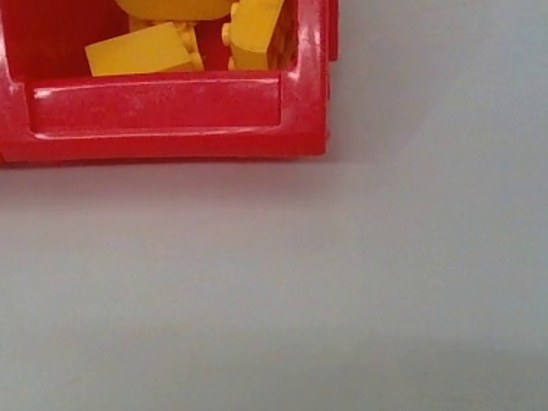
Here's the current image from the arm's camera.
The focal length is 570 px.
The range from the camera to the spot at pixel (248, 33) is 22.5 centimeters.
In the real scene, the spot at pixel (398, 238) and the spot at pixel (218, 100) are separated by 7.7 centimeters, point to point.
The straight-line distance between the spot at pixel (342, 157) and the spot at pixel (381, 368) is 8.8 centimeters.
The estimated depth of the spot at pixel (416, 84) from the camera is 24.9 centimeters.
